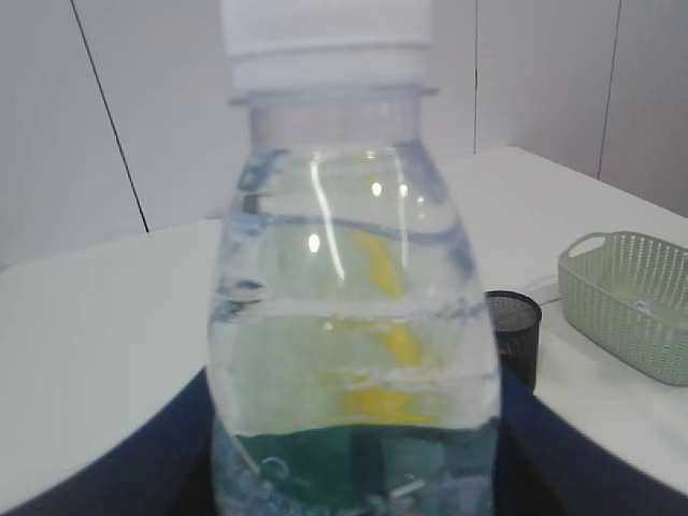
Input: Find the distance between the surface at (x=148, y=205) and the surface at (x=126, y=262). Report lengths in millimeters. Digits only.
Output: 128
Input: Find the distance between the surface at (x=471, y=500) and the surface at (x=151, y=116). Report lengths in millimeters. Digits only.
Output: 1024
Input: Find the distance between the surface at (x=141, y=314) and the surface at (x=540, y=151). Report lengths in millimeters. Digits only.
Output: 1005
